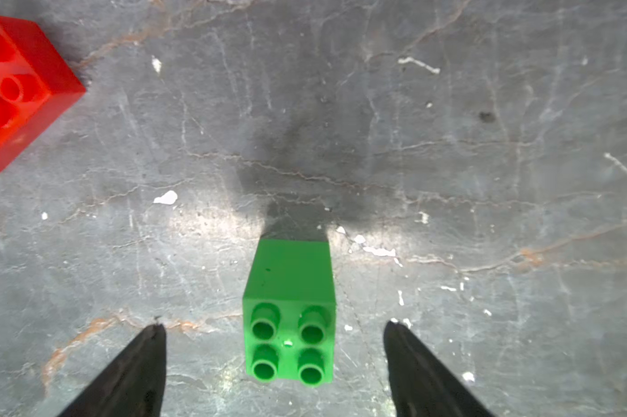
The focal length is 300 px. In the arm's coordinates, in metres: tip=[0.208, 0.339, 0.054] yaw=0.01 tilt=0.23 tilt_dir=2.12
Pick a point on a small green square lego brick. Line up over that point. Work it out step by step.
Small green square lego brick: at (289, 319)
Where the gripper would land: (280, 327)
Offset right in the image ≈ 0.003 m
Offset up in the image ≈ 0.002 m
Image right, in the arm's axes = (cos(yaw), sin(yaw)) = (cos(0.01), sin(0.01)) = (1.000, 0.010)
Image up, in the arm's axes = (-sin(yaw), cos(yaw)) = (-0.010, 1.000)
Move = offset right · image right + offset up · image up = 0.003 · (1.000, 0.010) + 0.002 · (-0.010, 1.000) = (0.003, 0.002) m
Goal = tip + move = (0.208, 0.339) + (0.003, 0.002) = (0.211, 0.341) m
Length of the move = √(0.003² + 0.002²) = 0.004 m
Lined up to begin with (within 0.02 m)? 0.004 < 0.02, so yes
